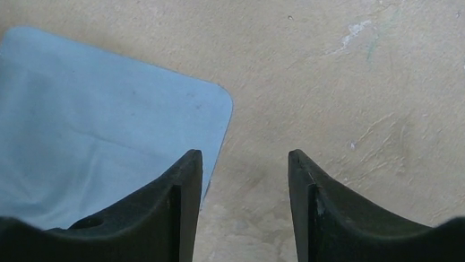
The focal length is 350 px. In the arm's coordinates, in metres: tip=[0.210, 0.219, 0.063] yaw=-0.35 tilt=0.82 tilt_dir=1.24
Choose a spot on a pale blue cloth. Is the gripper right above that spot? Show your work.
Pale blue cloth: at (85, 123)
Going straight down, the gripper lands at: (248, 140)
Offset right in the picture ≈ -0.092 m
Offset up in the picture ≈ 0.011 m
Picture right, in the arm's axes = (cos(yaw), sin(yaw)) = (cos(-0.35), sin(-0.35)) = (0.939, -0.343)
Picture up, in the arm's axes = (-sin(yaw), cos(yaw)) = (0.343, 0.939)
Move = offset right * picture right + offset up * picture up = -0.092 * (0.939, -0.343) + 0.011 * (0.343, 0.939) = (-0.083, 0.042) m
Goal = tip + move = (0.210, 0.219) + (-0.083, 0.042) = (0.127, 0.261) m
Length of the move = sqrt((-0.083)^2 + 0.042^2) = 0.093 m
Lined up (within 0.02 m)? 0.093 >= 0.02, so no
